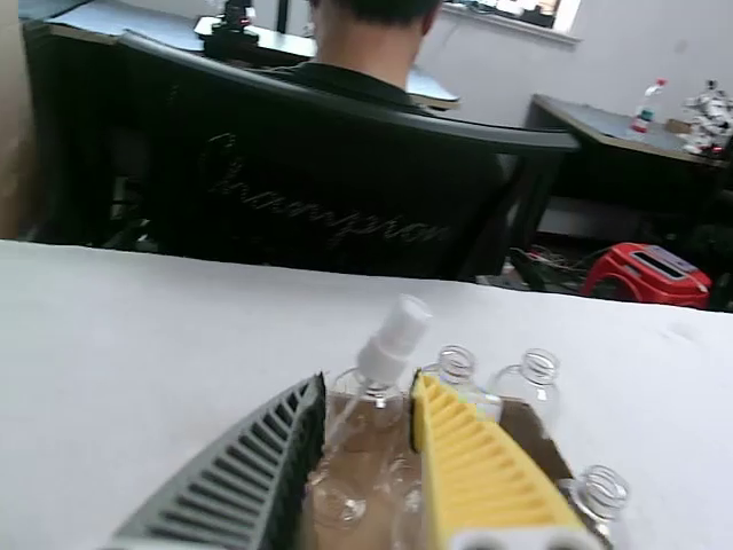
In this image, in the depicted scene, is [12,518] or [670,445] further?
[670,445]

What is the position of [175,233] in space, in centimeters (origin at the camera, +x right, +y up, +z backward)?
(-24.0, 5.4, -64.5)

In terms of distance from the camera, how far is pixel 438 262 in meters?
0.678

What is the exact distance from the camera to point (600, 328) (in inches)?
21.40

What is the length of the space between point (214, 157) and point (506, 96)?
1.801 metres

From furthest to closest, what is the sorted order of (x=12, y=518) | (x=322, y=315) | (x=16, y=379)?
(x=322, y=315), (x=16, y=379), (x=12, y=518)

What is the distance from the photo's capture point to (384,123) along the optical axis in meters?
0.484

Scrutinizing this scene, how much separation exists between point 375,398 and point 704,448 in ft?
1.057

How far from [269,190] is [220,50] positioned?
575 mm

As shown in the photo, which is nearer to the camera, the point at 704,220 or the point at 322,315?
the point at 322,315

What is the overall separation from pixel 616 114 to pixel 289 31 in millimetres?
1481

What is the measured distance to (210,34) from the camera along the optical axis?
3.222 ft

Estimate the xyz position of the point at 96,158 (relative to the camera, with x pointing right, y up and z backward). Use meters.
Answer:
(-0.810, 0.351, -1.547)

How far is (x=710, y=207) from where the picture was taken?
1736mm

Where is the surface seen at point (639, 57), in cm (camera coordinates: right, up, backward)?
(107.7, 87.1, -206.6)

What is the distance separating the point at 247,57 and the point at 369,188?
609mm

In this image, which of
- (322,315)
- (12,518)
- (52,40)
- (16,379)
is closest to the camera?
(12,518)

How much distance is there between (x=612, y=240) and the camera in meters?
2.338

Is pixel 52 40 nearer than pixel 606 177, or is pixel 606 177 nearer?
pixel 52 40

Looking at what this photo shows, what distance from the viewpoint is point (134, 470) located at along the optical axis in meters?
0.303

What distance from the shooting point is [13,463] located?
291 mm

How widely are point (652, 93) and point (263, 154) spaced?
1.831 metres

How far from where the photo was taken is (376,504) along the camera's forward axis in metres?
0.305
